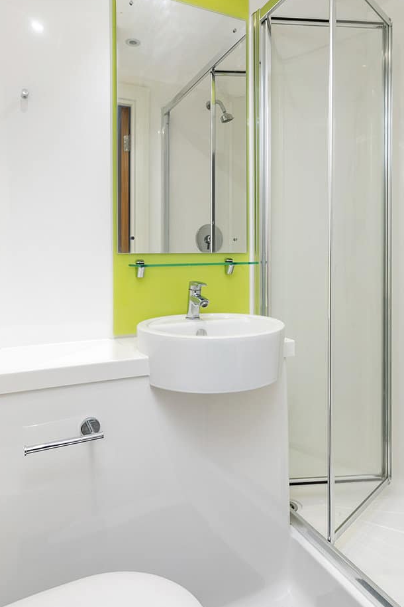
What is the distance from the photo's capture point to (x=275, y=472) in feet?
4.90

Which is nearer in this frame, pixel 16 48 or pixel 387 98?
pixel 16 48

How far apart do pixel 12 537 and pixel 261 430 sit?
2.36ft

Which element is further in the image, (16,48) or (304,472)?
(304,472)

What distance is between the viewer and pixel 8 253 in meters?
1.40

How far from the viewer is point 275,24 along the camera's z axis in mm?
1694

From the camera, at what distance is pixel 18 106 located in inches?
54.1

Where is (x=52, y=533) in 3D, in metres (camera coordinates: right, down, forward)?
(-0.36, 0.56, 1.18)

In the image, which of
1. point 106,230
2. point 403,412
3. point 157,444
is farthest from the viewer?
point 403,412

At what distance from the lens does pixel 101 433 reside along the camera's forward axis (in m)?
1.21

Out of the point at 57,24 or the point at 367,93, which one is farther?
the point at 367,93

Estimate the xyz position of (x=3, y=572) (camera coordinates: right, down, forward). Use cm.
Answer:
(-46, 62, 114)

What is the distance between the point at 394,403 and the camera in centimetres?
205

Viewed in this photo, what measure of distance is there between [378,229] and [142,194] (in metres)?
0.98

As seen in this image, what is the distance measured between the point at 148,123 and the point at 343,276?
0.89 meters

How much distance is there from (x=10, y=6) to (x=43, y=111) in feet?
1.06

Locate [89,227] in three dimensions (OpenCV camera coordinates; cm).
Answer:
(-38, -26, 151)

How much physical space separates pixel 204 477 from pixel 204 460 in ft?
0.16

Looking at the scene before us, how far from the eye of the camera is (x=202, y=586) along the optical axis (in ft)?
4.58

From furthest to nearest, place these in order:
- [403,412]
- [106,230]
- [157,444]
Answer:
[403,412] → [106,230] → [157,444]

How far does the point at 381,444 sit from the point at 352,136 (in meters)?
1.28

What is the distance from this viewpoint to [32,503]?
115 cm

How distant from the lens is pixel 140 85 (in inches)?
59.7
